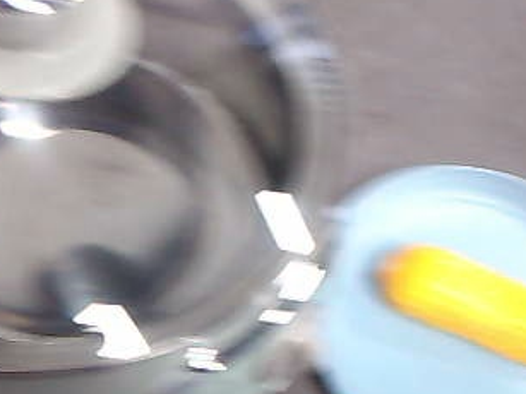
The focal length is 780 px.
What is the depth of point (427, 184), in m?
0.465
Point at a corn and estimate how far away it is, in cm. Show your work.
Pixel: (436, 286)
Opposite edges: (486, 346), (514, 282)
Size in pixels = sqrt((514 - 486)^2 + (346 - 282)^2) = 70 px
Physical size ≈ 3.8 cm
Depth = focal length * physical size / size in pixels = 780 * 3.8 / 70 = 42.3 cm
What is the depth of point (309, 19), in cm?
34.3
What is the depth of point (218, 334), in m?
0.290
